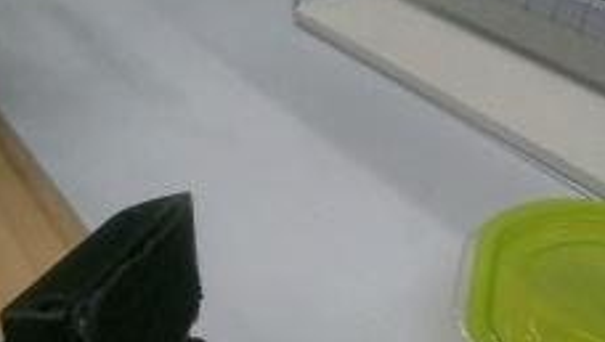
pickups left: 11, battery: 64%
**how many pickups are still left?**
11 pickups

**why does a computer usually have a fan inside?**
it moves air over the hot parts so they don't overheat.

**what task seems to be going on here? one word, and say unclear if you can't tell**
unclear

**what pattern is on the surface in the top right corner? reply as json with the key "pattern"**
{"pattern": "grid"}

**Checking: how far is the green lid at column 587, row 327 from my camera right now? Reply in plain English.**
Depth: 0.168 metres.

**Please report the distance between the lens and pixel column 574, row 102. Reply in plain English.**
About 0.357 metres.

**Find out if pixel column 112, row 314 is farther than 0.1 metres from the camera**
No.

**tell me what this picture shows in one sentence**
a blurry close view of a pale work surface with a dark gripper finger at the bottom left, a lime green lid at the right, a wooden edge on the left and a cream ledge at the top right.

